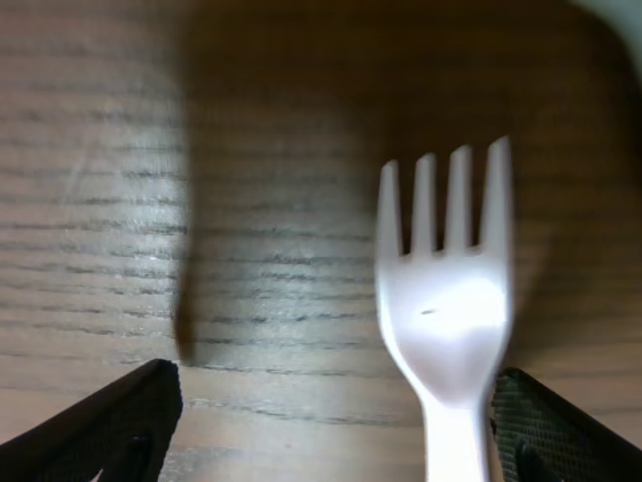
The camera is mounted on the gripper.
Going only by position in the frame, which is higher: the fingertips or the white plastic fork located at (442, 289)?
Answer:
The white plastic fork located at (442, 289).
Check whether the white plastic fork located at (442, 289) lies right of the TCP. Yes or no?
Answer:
Yes.
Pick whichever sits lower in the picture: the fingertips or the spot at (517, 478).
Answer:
The spot at (517, 478).
